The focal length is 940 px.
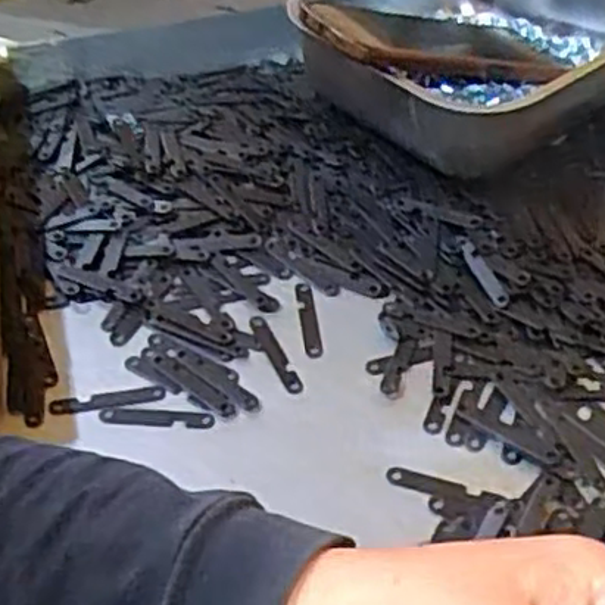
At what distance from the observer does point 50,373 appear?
451mm

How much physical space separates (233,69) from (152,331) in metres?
0.237

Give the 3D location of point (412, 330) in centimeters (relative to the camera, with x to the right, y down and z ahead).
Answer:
(5.4, 1.4, 46.0)

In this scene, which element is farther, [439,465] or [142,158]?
[142,158]

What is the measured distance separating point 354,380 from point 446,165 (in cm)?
15.7

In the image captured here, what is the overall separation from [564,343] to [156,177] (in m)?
0.248

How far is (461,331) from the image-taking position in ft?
1.505

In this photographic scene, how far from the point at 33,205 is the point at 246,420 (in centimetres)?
19.6

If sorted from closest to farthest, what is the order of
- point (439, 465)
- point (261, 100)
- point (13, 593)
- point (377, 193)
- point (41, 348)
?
point (13, 593), point (439, 465), point (41, 348), point (377, 193), point (261, 100)

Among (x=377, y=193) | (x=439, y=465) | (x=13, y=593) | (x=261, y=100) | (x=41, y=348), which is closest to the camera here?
(x=13, y=593)

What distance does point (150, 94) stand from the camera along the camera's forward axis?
61.0 cm

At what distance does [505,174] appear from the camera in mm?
528

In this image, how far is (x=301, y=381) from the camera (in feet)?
1.440

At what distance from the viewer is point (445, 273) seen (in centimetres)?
48.1

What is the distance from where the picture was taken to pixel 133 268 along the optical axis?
49.4cm

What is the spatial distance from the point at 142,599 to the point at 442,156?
0.330 meters

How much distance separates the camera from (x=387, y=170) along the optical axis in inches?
21.55

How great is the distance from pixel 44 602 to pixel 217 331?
0.198m

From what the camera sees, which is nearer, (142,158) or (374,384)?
(374,384)

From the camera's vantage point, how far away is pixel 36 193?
1.757 ft

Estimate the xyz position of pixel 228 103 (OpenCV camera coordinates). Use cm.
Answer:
(-4.7, -12.6, 60.1)

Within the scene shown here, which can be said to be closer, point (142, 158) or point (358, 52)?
point (358, 52)

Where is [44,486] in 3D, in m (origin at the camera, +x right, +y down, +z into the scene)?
(-0.084, 0.060, 0.305)
